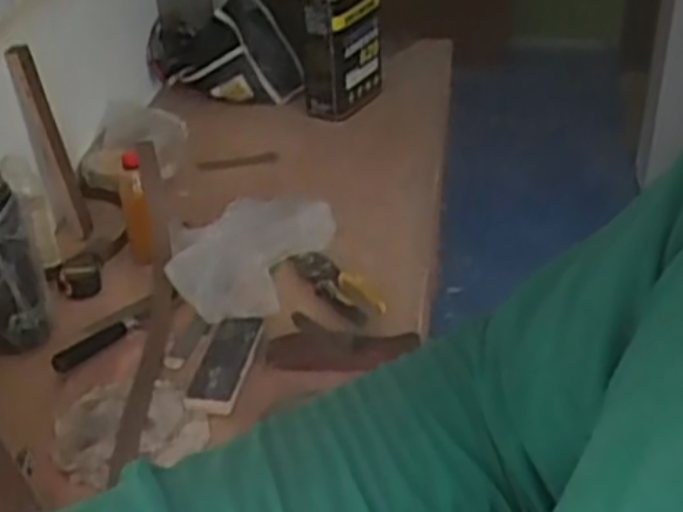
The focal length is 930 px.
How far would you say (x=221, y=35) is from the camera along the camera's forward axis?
1.709 metres

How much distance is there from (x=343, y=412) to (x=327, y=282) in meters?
0.849

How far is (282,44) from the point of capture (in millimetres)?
1739

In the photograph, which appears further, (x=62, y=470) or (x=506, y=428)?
(x=62, y=470)

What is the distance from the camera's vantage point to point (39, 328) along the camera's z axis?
48.07 inches

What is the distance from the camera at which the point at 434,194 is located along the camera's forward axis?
5.160 feet

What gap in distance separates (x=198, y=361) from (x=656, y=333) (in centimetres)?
92.2

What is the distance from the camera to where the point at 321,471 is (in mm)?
396

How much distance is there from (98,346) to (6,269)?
0.155 m

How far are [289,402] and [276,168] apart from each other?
581mm

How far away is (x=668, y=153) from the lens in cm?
239.5

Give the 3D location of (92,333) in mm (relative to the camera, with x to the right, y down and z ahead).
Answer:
(-330, 103, 1220)

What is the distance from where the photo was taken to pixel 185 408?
1.084 meters

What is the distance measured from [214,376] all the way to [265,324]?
0.395ft

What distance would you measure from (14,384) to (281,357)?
342mm

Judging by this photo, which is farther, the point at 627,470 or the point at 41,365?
the point at 41,365

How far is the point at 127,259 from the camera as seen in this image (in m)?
1.400

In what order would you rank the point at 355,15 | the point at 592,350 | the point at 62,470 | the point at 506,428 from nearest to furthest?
1. the point at 592,350
2. the point at 506,428
3. the point at 62,470
4. the point at 355,15

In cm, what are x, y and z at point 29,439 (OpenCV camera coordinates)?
(-38.0, 22.4, 111.5)

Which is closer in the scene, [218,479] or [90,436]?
[218,479]

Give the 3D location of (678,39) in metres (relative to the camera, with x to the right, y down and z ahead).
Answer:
(0.879, -0.567, 2.456)

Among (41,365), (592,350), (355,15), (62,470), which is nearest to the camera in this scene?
(592,350)

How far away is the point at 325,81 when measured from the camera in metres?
1.673
